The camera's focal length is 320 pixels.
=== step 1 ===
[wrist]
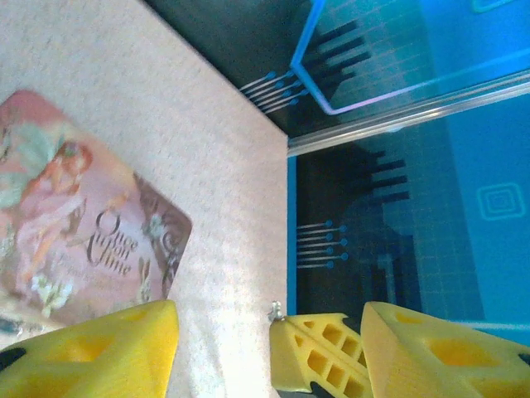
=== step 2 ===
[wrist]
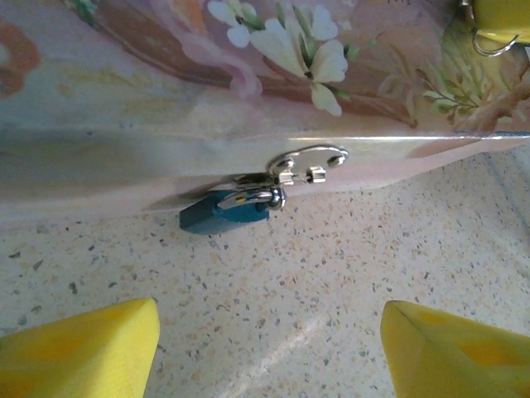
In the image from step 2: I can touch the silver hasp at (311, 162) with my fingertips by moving 1 centimeter right, 4 centimeters up and 1 centimeter forward.
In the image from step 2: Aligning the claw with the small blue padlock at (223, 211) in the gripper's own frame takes 2 centimeters left and 2 centimeters up.
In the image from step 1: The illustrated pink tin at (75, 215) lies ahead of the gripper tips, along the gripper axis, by 20 centimeters.
